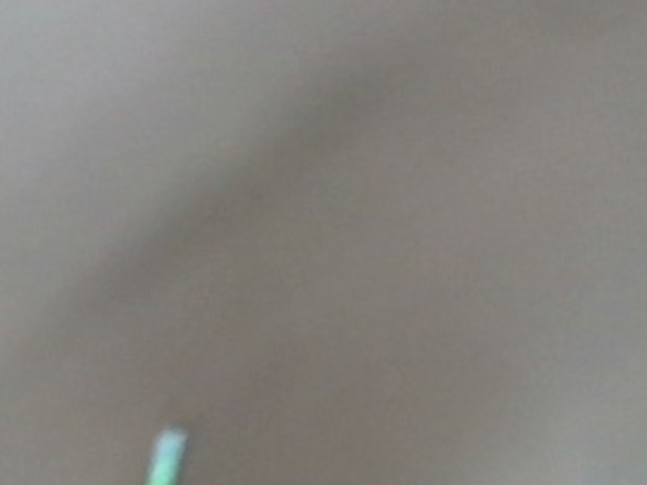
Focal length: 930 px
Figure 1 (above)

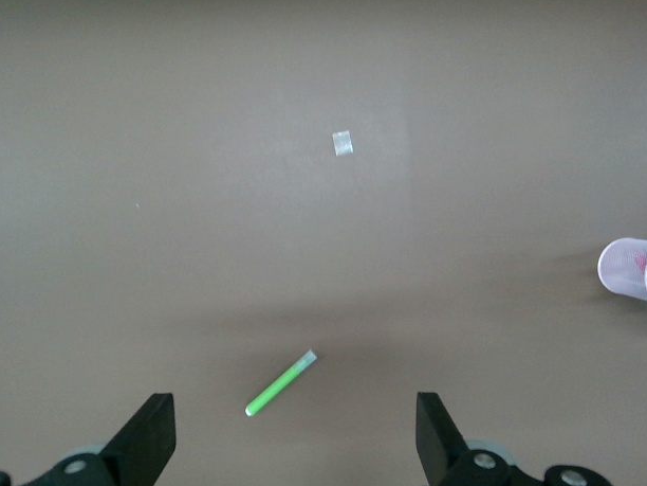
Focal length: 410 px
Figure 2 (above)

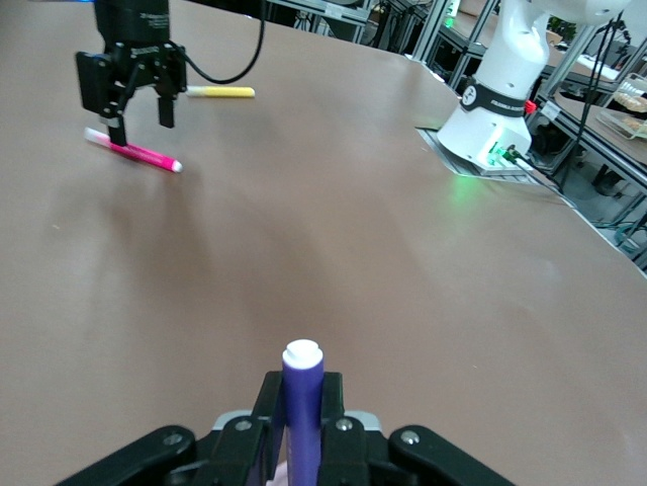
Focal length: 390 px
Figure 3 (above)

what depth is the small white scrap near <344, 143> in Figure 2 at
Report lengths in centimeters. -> 57.6
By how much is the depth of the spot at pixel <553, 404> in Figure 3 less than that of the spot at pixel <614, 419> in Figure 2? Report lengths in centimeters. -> 18.5
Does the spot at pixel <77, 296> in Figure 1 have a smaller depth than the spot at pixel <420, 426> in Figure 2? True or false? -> false
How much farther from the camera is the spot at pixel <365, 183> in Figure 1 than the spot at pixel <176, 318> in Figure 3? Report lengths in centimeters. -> 18.7
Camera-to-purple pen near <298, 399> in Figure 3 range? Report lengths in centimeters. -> 14.7
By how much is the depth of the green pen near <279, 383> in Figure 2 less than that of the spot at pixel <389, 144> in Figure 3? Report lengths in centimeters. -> 21.6
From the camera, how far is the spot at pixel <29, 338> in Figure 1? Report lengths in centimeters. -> 54.4
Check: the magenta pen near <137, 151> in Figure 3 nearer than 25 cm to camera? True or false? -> false
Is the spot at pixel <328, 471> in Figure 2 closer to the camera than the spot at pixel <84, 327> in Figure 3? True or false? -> false
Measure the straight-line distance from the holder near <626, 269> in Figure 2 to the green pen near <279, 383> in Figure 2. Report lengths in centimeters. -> 49.8
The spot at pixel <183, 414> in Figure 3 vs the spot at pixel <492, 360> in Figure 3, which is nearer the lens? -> spot at pixel <183, 414> in Figure 3
